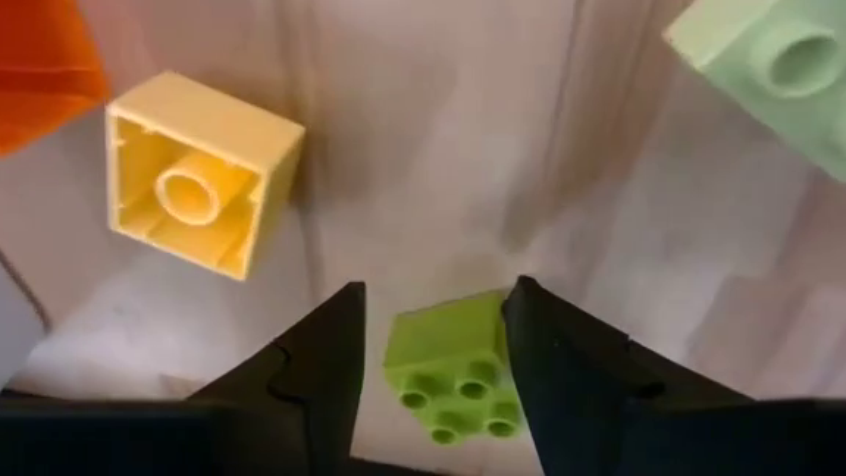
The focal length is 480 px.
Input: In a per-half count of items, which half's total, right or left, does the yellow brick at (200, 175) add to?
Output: left
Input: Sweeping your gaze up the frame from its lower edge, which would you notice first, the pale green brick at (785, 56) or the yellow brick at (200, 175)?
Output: the yellow brick
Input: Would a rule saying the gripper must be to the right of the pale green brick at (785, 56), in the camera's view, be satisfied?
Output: no
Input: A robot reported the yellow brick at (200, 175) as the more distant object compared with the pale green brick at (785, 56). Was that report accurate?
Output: yes
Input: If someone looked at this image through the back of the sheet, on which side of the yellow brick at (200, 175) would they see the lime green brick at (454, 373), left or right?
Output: left
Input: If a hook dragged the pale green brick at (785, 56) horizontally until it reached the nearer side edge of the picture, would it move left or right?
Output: right
